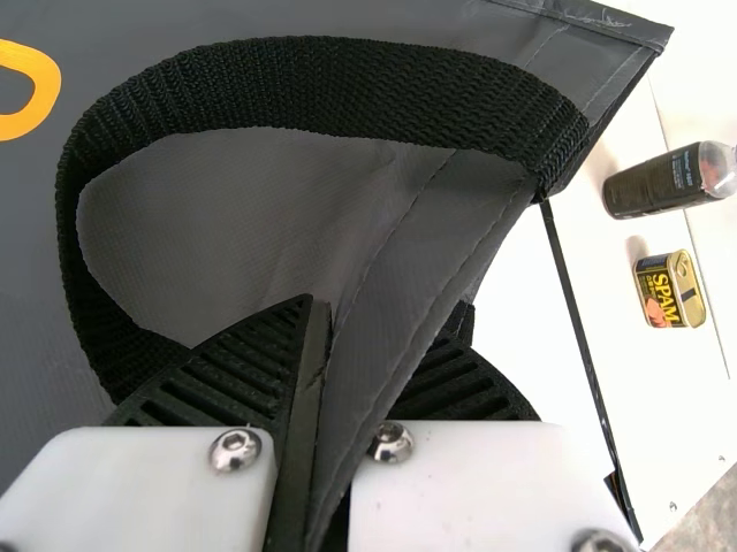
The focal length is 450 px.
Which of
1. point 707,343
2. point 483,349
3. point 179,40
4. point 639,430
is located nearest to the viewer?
point 179,40

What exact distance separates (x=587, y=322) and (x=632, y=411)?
13.1 cm

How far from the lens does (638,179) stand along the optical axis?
0.531m

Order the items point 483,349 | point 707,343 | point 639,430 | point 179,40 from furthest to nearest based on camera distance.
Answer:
point 707,343 → point 639,430 → point 483,349 → point 179,40

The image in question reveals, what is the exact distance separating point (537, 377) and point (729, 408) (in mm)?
401

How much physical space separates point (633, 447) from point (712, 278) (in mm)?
298

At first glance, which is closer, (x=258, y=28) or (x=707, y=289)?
(x=258, y=28)

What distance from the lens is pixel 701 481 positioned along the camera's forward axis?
1.965 ft

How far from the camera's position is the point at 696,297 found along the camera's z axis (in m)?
0.575

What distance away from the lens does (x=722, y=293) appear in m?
0.653

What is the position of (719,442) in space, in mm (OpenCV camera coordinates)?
(496, 245, 630)

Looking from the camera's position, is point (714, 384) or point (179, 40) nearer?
point (179, 40)

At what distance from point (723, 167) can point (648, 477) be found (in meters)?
0.375

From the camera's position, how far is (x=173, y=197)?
0.241 m

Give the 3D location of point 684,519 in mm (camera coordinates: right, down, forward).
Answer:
(408, 323, 574)

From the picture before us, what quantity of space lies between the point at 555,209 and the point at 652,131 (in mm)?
259

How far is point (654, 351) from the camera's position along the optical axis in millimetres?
583

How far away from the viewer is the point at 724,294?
652 mm

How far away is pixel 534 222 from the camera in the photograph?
50.5 cm

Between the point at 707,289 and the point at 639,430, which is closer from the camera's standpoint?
the point at 639,430

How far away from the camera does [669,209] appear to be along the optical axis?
0.514 meters

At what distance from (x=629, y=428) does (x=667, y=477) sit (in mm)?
98

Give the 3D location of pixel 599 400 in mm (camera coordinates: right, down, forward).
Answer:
(270, 154, 521)
